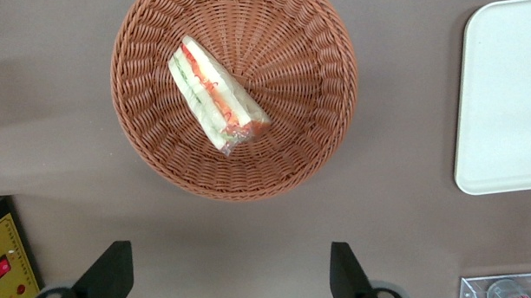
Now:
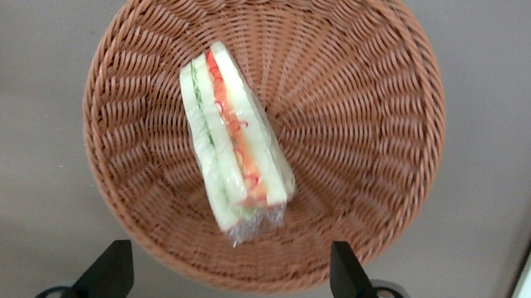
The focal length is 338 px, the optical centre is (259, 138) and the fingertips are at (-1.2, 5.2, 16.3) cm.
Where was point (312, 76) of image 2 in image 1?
[256, 39]
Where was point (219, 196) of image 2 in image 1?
[211, 130]
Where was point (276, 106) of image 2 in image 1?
[239, 67]
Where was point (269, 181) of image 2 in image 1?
[237, 112]
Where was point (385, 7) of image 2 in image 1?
out of view
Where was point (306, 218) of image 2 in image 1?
[287, 138]
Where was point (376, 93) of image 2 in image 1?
[305, 36]
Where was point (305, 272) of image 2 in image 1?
[294, 173]
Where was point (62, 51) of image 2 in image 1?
[87, 74]
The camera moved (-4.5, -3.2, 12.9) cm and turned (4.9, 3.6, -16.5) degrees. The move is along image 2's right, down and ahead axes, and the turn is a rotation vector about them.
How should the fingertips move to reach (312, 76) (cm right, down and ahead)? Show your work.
Match in image 1: (256, 39)
Lens distortion: small
With the camera's turn undone = (256, 39) rotated by (-4.9, -3.6, 16.5) degrees = (259, 69)
Parallax in x = 259 − 312 = -53 px
Pixels from centre = 259 − 259 = 0 px
Depth = (focal length × move right − pixels from centre × move ahead) / parallax = (338 × (-4.5) − 0 × 12.9) / (-53) = (-1521 − 0) / (-53) = -1521 / (-53) = 28.7 cm
Right of the camera = (x − centre x) × depth / focal length = (312 − 259) × 28.7 / 338 = 4.5 cm
Down from the camera = (y − centre y) × depth / focal length = (76 − 138) × 28.7 / 338 = -5.3 cm
Offset = (right, down, depth) − fingertips = (4.5, -5.3, 28.7) − (-1.2, 5.2, 16.3) = (5.7, -10.5, 12.4) cm
Between the fingers? no
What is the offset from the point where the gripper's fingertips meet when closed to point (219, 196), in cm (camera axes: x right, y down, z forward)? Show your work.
Match in image 1: (211, 130)
Lens distortion: small
With the camera's turn undone = (211, 130) rotated by (-4.9, -3.6, 16.5) degrees = (190, 142)
Parallax in y = 142 − 196 = -54 px
Pixels from centre = 142 − 138 = 4 px
Depth = (focal length × move down − pixels from centre × move ahead) / parallax = (338 × (-3.2) − 4 × 12.9) / (-54) = (-1081.6 − 51.6) / (-54) = -1133.2 / (-54) = 21.0 cm
Right of the camera = (x − centre x) × depth / focal length = (219 − 259) × 21.0 / 338 = -2.5 cm
Down from the camera = (y − centre y) × depth / focal length = (196 − 138) × 21.0 / 338 = 3.6 cm
Offset = (right, down, depth) − fingertips = (-2.5, 3.6, 21.0) − (-1.2, 5.2, 16.3) = (-1.3, -1.6, 4.7) cm
Between the fingers? no
